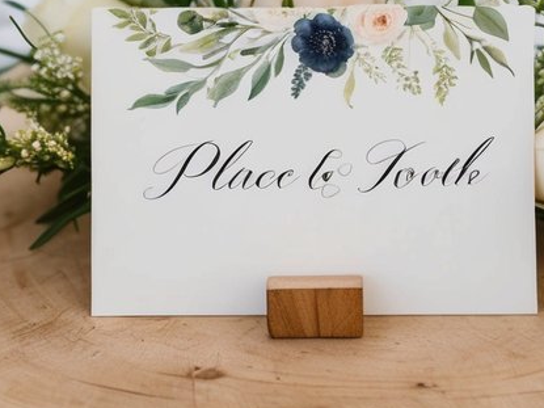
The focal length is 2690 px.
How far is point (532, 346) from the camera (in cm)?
76.7
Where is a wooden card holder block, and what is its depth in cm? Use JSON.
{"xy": [316, 306], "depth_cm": 77.0}
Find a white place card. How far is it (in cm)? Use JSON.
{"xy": [312, 158], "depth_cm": 78.2}
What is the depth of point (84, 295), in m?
0.797
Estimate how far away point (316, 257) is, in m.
0.785
